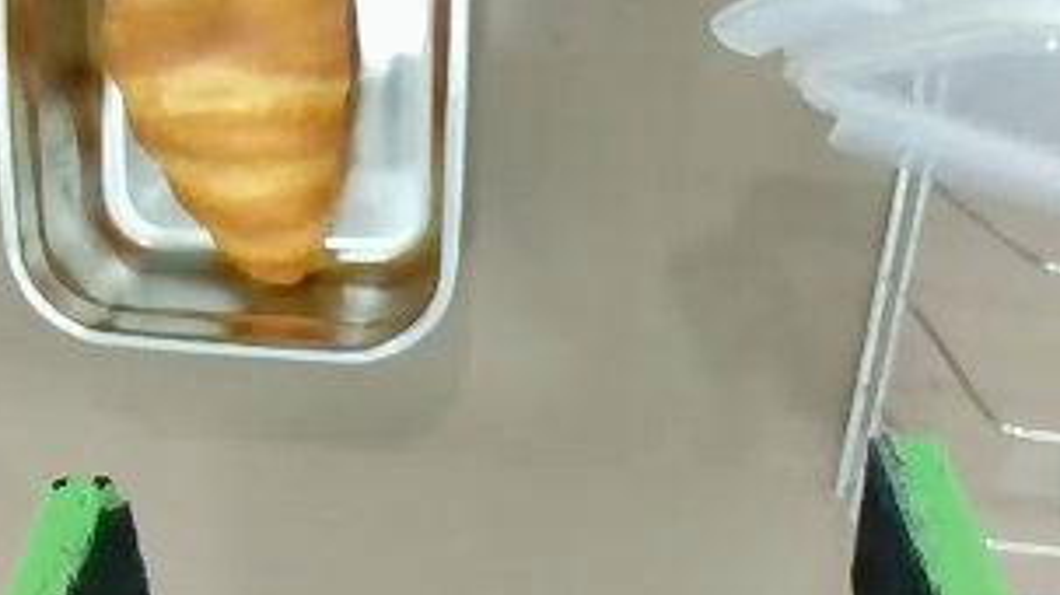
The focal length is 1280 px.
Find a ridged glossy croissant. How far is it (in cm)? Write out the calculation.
Location: (232, 50)
Endpoints: (103, 24), (351, 24)
Span in the image = 351 - 103 = 248 px
Actual span ≈ 6.8 cm
Distance = focal length · actual span / span in the image = 1280 · 6.8 / 248 = 35.1 cm
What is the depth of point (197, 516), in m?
0.42
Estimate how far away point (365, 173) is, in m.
0.39
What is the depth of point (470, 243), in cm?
38.9
